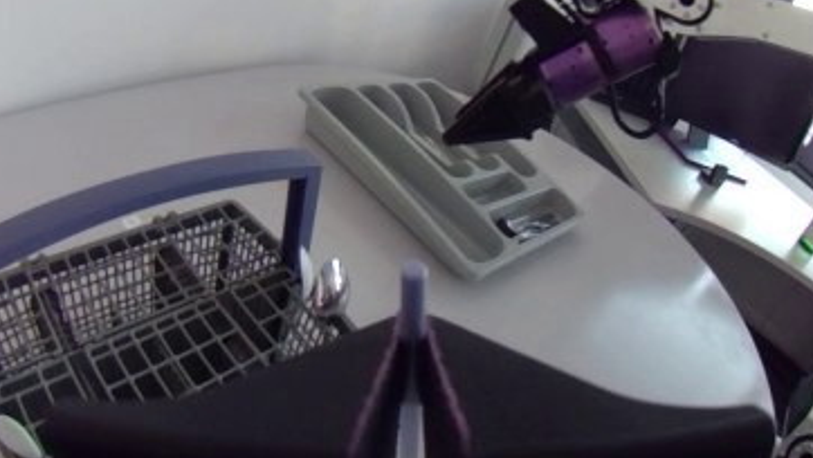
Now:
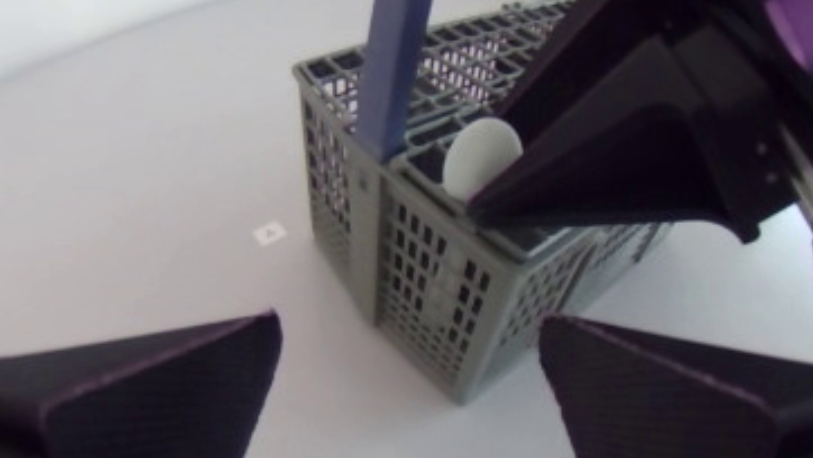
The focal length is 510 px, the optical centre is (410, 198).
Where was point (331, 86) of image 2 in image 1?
out of view
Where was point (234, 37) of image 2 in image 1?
out of view
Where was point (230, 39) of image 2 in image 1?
out of view
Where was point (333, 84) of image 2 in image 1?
out of view
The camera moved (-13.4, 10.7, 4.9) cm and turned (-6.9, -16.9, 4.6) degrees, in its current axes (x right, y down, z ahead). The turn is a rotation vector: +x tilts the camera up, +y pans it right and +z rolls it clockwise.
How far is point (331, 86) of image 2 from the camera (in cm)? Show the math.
In image 1: out of view, so can't triangulate
Depth ≈ 22.3 cm
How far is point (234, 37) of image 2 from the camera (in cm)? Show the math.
In image 1: out of view, so can't triangulate
Depth ≈ 50.0 cm
